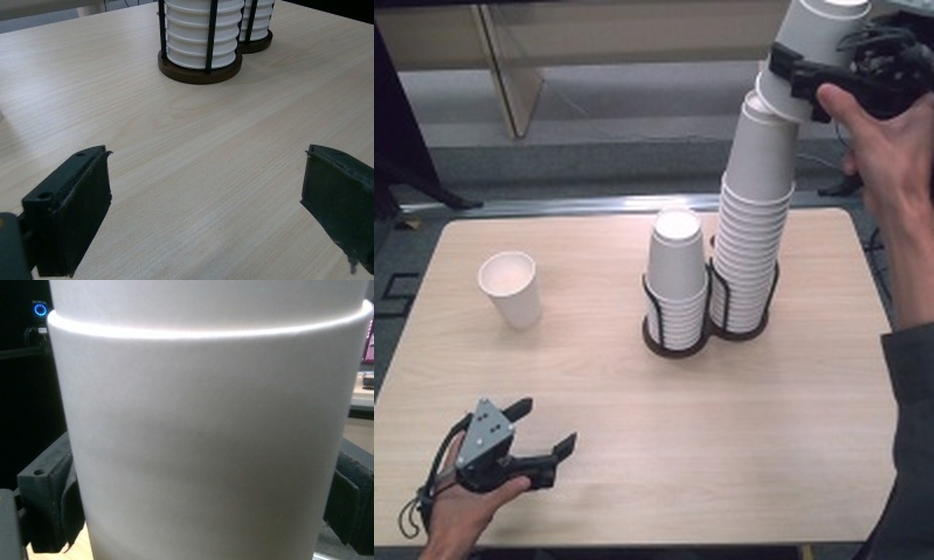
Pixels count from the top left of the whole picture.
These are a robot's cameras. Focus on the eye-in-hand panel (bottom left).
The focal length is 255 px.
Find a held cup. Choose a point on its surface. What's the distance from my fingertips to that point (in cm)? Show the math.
Where the fingertips would meet: at (192, 434), depth ≈ 11.2 cm
Held cup: at (206, 442), depth ≈ 4.3 cm
Forward = object depth - fingertip depth = 4.3 - 11.2 = -6.9 cm
Right of the fingertips ≈ -0.3 cm
Down from the fingertips ≈ -0.3 cm
Distance = sqrt(forward^2 + right^2 + down^2) = sqrt((-6.9)^2 + (-0.3)^2 + (-0.3)^2) = 6.9 cm
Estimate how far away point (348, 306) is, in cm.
4.0
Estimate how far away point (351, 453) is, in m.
0.073
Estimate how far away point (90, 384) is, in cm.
4.5
